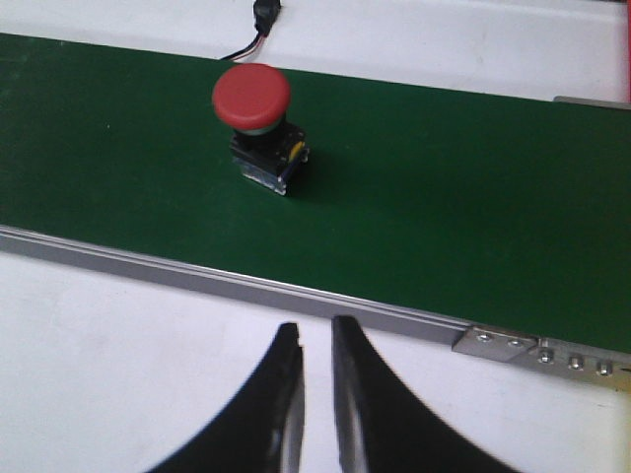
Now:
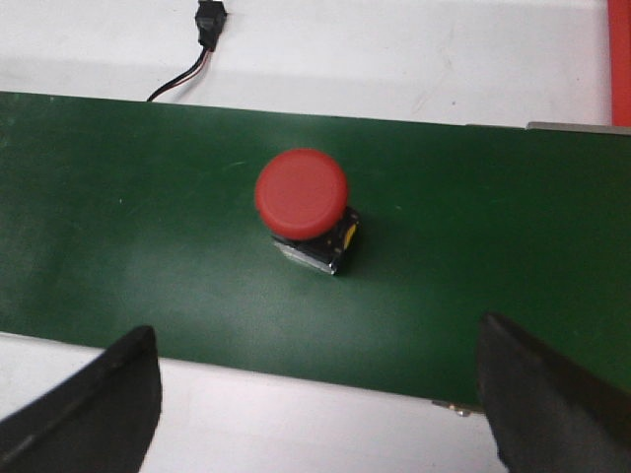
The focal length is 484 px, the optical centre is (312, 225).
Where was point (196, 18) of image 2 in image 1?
[254, 6]
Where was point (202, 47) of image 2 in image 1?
[257, 32]
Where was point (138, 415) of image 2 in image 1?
on the gripper
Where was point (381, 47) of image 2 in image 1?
[419, 43]
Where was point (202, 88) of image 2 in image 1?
hidden
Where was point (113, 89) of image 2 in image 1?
hidden
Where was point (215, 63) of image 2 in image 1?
[267, 47]
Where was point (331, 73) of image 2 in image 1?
[372, 61]
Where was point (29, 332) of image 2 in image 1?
[87, 239]
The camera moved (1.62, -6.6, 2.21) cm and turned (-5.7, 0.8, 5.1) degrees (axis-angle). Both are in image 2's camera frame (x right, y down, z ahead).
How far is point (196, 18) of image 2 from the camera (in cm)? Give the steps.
Match in image 1: (254, 6)
Lens distortion: small
Corrected for the turn = (254, 6) rotated by (5.7, -0.8, -5.1) degrees = (221, -49)
Disparity in y = -49 - 18 = -67 px
Pixels from centre = -49 - 225 = -274 px
Depth = (focal length * move down - pixels from centre * move ahead) / disparity = (484 * (-6.6) - (-274) * 2.21) / (-67) = (-3194.4 - (-605.54)) / (-67) = -2588.86 / (-67) = 38.6 cm
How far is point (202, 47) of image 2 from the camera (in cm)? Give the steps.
Match in image 1: (257, 32)
Lens distortion: small
Corrected for the turn = (257, 32) rotated by (5.7, -0.8, -5.1) degrees = (227, -20)
Disparity in y = -20 - 47 = -67 px
Pixels from centre = -20 - 225 = -245 px
Depth = (focal length * move down - pixels from centre * move ahead) / disparity = (484 * (-6.6) - (-245) * 2.21) / (-67) = (-3194.4 - (-541.45)) / (-67) = -2652.95 / (-67) = 39.6 cm
